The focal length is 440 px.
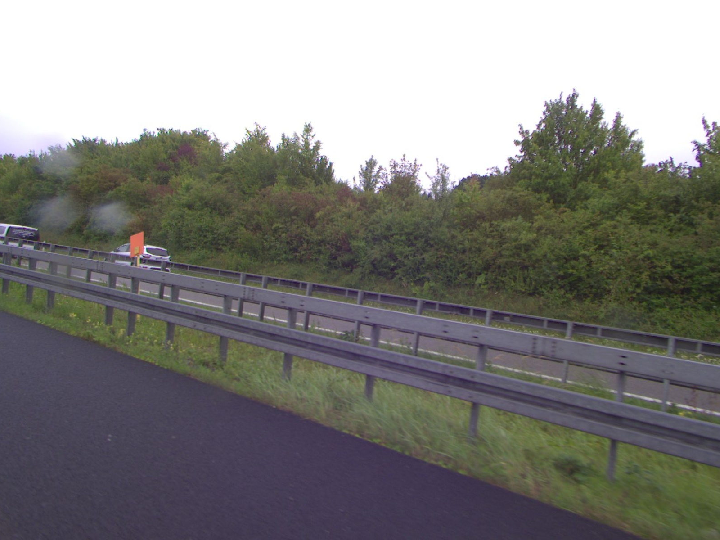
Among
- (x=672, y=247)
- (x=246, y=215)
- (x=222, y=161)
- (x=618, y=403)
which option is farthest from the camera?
(x=222, y=161)

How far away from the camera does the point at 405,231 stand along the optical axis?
25.0 metres

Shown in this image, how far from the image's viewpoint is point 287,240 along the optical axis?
29259mm

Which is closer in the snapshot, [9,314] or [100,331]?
[100,331]

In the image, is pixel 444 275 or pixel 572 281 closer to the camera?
pixel 572 281

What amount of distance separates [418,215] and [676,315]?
1368cm

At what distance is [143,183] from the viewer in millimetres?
42403

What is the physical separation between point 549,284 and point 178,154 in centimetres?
3881

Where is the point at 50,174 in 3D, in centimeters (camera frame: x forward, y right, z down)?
(5071, -3404, -1014)

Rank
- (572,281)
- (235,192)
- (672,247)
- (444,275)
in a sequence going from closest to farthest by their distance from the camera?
(672,247) < (572,281) < (444,275) < (235,192)

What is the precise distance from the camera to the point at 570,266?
19.7 meters

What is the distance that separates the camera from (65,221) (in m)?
44.1

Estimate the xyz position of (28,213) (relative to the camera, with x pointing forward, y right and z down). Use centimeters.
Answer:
(4947, -3564, -579)

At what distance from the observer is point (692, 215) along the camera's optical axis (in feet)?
55.8

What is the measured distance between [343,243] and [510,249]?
31.9 ft

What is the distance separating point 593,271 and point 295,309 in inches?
682

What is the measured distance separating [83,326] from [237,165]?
2830 cm

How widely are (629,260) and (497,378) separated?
14.5 meters

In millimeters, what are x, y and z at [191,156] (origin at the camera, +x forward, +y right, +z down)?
(46376, -17132, -11083)

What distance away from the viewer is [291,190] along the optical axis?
112 feet

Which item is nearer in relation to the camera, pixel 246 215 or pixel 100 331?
pixel 100 331

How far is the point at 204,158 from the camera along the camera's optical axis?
136 ft

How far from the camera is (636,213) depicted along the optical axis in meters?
20.1
